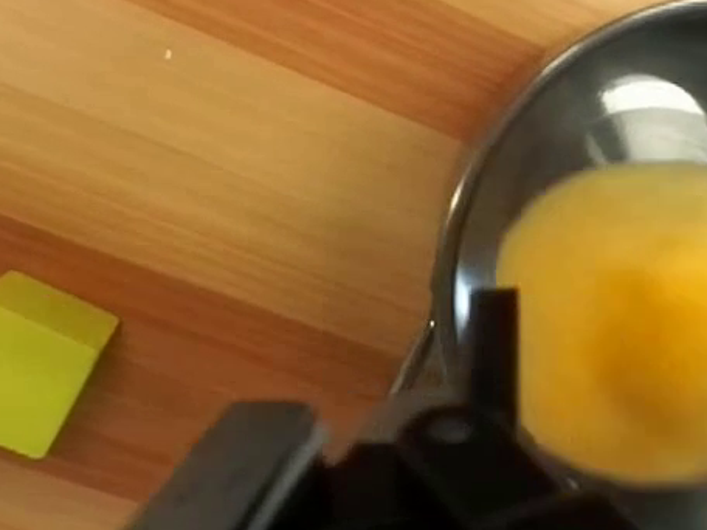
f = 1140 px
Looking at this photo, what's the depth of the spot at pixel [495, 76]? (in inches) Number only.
11.6
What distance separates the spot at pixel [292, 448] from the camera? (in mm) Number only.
120
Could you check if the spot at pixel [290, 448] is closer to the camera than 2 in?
Nope.
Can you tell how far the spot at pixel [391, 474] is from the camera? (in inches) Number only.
4.7
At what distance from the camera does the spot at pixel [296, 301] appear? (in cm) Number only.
31.3
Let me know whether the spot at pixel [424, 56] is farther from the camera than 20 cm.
Yep.
